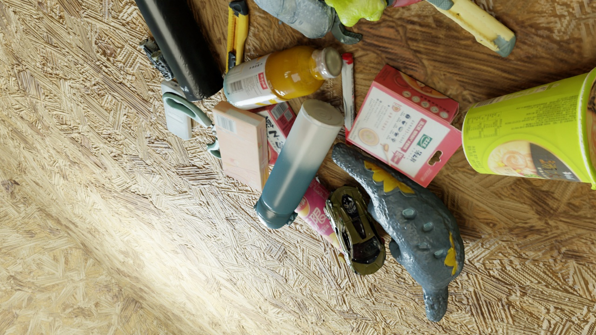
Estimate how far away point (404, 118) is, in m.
0.52
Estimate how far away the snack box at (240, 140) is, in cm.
70.5
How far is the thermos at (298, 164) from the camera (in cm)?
64.5
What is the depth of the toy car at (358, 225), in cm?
70.2
